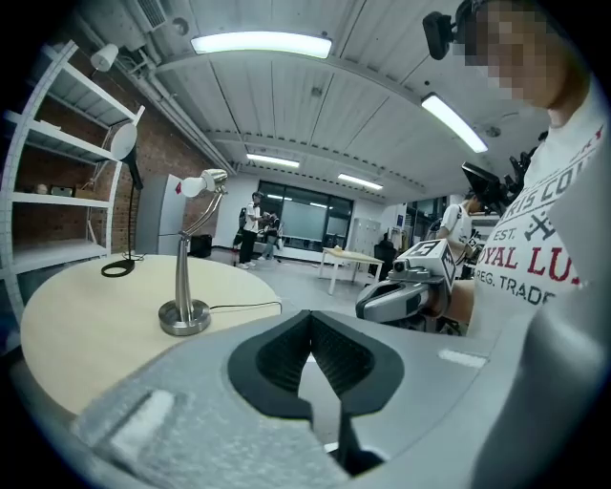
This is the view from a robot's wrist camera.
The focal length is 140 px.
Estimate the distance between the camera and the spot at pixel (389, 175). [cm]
Around 287 cm.
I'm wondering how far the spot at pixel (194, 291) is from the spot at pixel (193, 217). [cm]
Looks like 327 cm.
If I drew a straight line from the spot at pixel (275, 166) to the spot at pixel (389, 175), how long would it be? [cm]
They're about 312 cm apart.
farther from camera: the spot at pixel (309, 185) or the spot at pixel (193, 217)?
The spot at pixel (309, 185) is further away.
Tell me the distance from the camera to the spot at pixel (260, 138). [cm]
The spot at pixel (260, 138) sits about 243 cm away.
